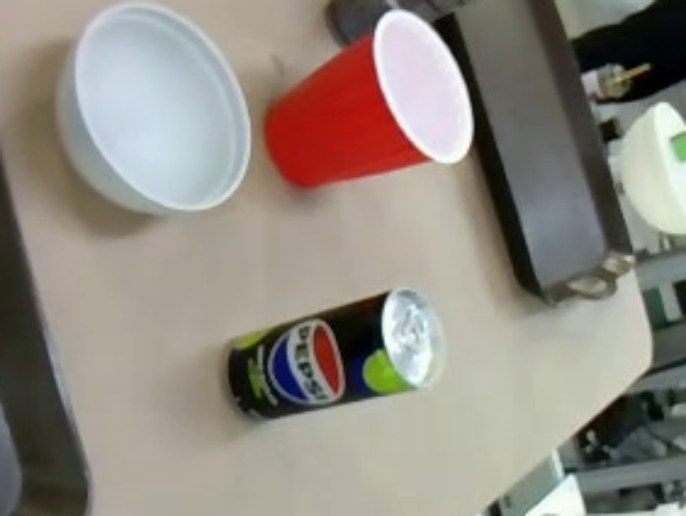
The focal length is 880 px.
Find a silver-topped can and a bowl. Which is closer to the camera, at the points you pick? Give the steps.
Silver-topped can: at (366, 349), depth ~ 43.1 cm
Bowl: at (149, 105), depth ~ 47.6 cm
Depths: 43.1 < 47.6
Closer: silver-topped can
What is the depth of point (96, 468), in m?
0.43
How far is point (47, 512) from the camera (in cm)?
38.7
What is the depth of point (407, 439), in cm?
63.3
